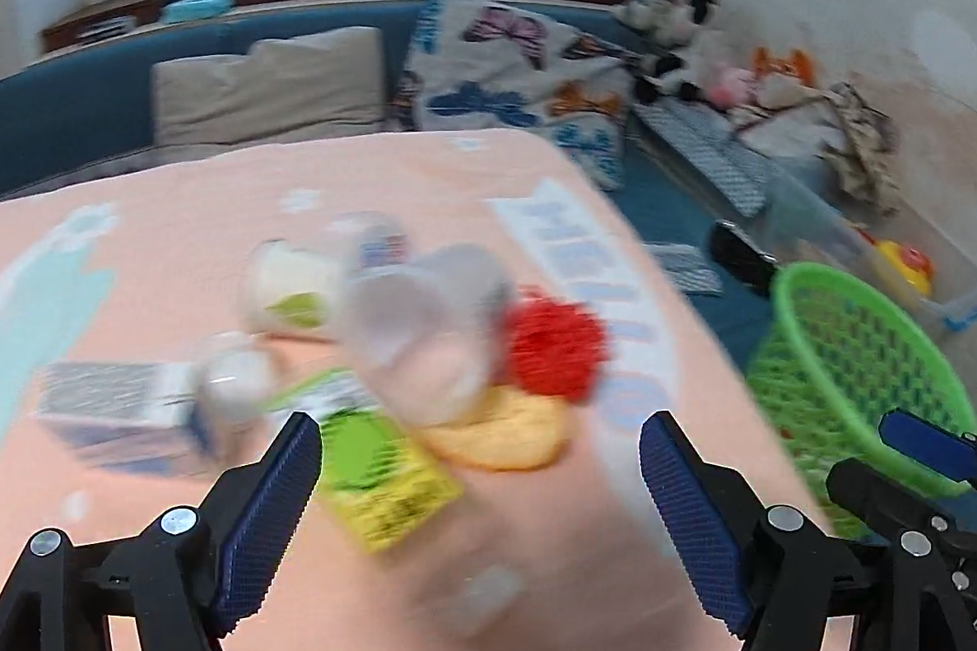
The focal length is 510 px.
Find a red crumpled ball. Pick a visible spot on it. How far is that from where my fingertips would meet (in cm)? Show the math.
Where the fingertips would meet: pixel (475, 418), depth ≈ 13.1 cm
Red crumpled ball: pixel (555, 350), depth ≈ 29.0 cm
Forward = object depth - fingertip depth = 29.0 - 13.1 = 15.9 cm
Right of the fingertips ≈ 4.6 cm
Down from the fingertips ≈ 0.2 cm
Straight-line distance = sqrt(forward^2 + right^2 + down^2) = sqrt(15.9^2 + 4.6^2 + 0.2^2) = 16.6 cm
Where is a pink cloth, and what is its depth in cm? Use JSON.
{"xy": [396, 632], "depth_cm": 20.0}
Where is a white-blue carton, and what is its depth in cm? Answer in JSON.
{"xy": [120, 410], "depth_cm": 20.7}
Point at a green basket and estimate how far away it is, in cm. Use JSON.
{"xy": [865, 385], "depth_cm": 43.2}
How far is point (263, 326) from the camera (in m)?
0.307
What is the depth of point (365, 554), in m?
0.230
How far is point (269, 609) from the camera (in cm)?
19.9
